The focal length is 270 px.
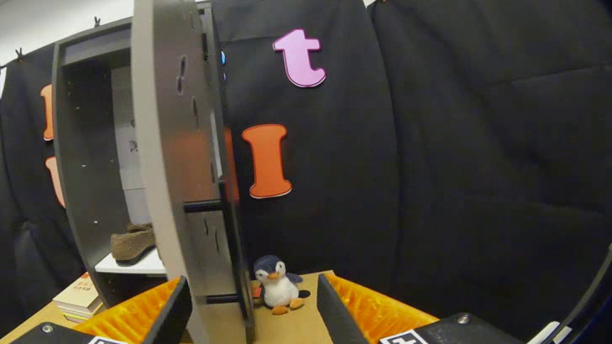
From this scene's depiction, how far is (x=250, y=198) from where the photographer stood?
1.01 metres

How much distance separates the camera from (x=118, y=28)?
15.94 inches

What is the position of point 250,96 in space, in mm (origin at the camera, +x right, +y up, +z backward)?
(-199, 327, -977)

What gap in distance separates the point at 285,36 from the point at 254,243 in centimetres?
95.8

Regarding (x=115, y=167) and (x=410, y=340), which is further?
(x=115, y=167)

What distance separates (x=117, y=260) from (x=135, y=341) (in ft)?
1.83

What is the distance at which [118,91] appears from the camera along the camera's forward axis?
2.183 ft

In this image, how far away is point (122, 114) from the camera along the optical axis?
67.6 cm

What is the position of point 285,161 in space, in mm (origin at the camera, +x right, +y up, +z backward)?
(-74, 45, -1030)

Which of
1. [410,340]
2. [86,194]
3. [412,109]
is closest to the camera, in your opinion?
[410,340]

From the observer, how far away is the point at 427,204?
1045 millimetres

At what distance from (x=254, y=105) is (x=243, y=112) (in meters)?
0.05

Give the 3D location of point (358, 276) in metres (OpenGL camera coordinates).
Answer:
(0.247, -0.521, -1.121)

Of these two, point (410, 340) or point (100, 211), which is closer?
point (410, 340)

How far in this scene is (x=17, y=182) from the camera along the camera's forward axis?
718 mm

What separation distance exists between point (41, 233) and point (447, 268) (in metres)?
1.77

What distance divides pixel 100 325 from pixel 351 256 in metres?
1.12

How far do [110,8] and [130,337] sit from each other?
2.02 meters

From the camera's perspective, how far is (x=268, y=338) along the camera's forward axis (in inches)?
23.10

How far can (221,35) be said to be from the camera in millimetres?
929

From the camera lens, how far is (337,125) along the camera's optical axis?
1.05 metres

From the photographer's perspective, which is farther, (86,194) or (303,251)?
(303,251)

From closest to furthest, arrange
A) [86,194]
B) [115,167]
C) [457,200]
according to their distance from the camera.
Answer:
[86,194] → [115,167] → [457,200]
